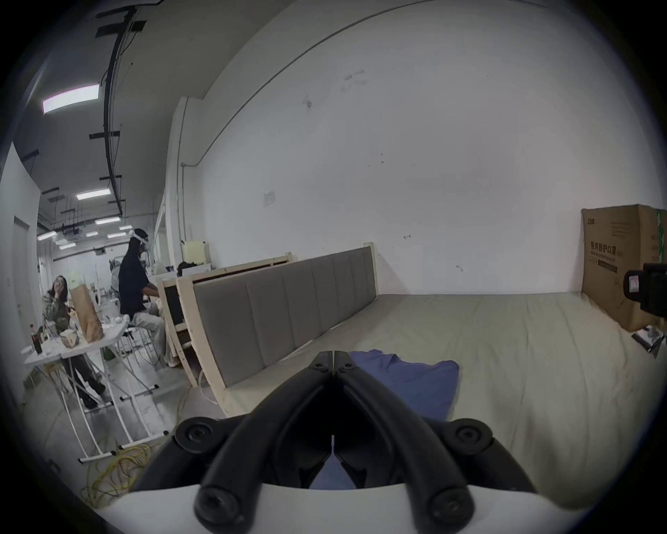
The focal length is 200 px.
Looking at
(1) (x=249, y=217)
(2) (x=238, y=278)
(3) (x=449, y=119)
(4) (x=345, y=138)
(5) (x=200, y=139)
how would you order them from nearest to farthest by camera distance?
(2) (x=238, y=278) < (3) (x=449, y=119) < (4) (x=345, y=138) < (1) (x=249, y=217) < (5) (x=200, y=139)

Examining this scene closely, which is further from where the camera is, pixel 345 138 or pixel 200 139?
pixel 200 139

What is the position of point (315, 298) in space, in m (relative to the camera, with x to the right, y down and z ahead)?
(-0.083, 0.139, 0.873)

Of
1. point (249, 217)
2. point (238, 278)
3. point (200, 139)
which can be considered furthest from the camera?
point (200, 139)

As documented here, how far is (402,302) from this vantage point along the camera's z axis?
1158 millimetres

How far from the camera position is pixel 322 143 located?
147.9 cm

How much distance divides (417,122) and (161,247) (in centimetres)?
497.0

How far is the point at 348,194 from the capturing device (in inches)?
56.90

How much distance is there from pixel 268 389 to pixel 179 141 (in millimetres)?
5179

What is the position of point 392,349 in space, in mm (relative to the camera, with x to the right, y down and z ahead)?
(216, 300, 669)

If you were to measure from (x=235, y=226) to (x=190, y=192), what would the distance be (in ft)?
7.166

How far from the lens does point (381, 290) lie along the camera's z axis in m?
1.431

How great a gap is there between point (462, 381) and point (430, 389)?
0.101 metres

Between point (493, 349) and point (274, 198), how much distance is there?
2115mm

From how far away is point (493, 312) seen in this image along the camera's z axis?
736mm

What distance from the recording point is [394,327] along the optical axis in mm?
846

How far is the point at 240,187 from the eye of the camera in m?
2.313

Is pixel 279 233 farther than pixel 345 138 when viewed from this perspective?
Yes

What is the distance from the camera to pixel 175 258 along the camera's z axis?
320.6 cm

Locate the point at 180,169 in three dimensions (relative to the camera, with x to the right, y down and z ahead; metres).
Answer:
(-3.343, -2.142, 3.108)

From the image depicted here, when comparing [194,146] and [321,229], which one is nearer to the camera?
[321,229]

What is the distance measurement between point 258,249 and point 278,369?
187.5cm

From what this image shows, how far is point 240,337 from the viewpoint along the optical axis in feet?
1.900
